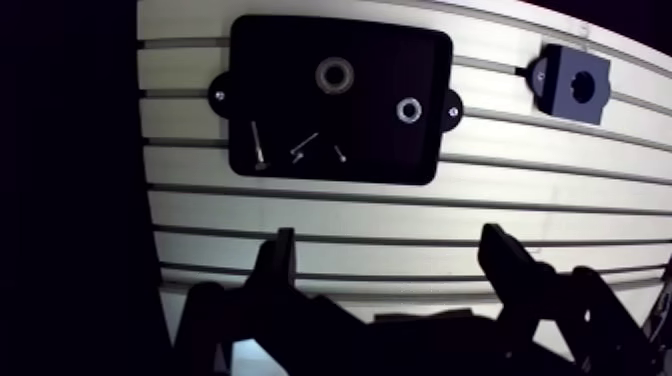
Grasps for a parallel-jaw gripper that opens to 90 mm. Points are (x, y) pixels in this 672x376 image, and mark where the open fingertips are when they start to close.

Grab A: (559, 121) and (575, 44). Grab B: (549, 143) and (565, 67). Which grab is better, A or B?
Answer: A

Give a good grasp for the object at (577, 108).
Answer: [[567, 124], [578, 44]]

